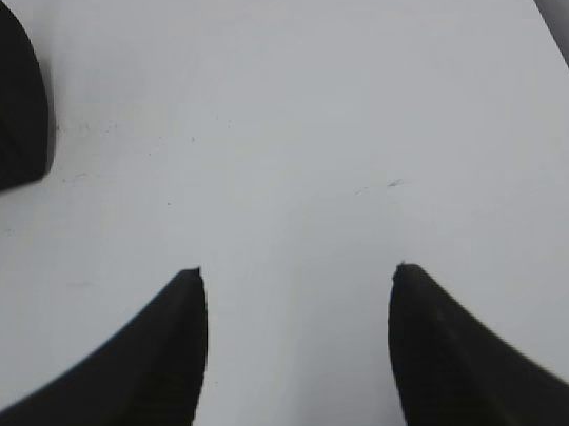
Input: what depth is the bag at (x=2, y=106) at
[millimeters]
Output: 362 mm
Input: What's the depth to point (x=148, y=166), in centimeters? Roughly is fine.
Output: 40 cm
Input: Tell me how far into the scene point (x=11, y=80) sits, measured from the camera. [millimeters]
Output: 369 mm
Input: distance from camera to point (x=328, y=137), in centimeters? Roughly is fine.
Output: 39 cm
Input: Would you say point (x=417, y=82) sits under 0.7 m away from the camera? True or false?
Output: true
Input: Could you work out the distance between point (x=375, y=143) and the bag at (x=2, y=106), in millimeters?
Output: 263 mm
